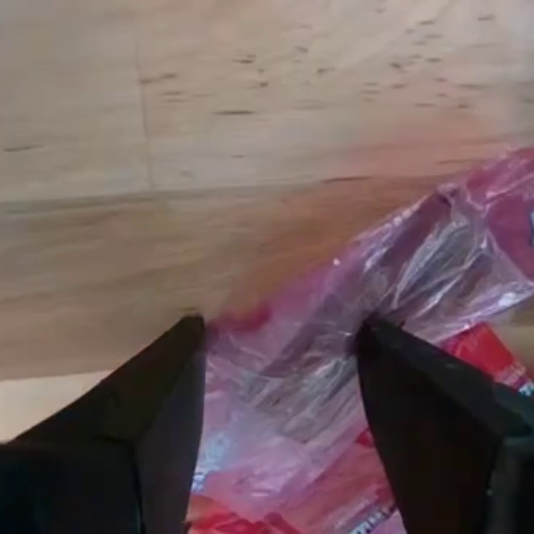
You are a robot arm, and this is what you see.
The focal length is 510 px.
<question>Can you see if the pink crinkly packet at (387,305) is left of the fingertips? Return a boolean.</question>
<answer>false</answer>
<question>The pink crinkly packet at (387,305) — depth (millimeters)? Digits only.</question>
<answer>106</answer>
